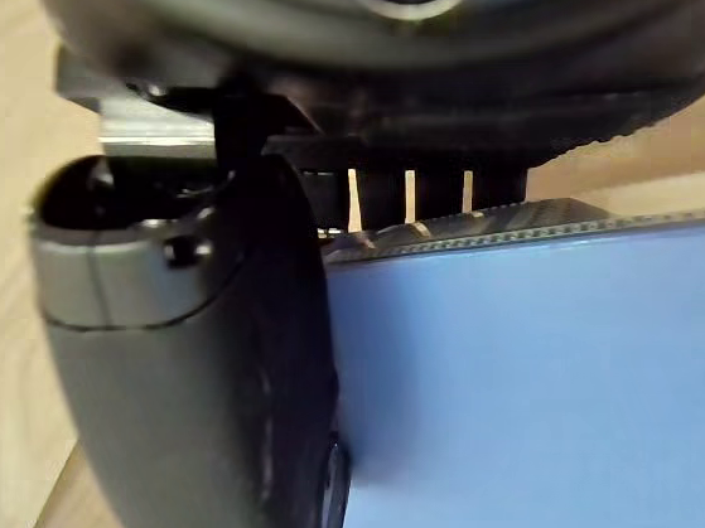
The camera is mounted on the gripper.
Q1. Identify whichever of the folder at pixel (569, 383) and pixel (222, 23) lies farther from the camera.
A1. The folder at pixel (569, 383)

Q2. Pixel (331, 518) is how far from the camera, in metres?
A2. 0.084m

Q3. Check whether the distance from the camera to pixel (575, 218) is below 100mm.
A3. Yes

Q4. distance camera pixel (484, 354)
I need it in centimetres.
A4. 7.7cm

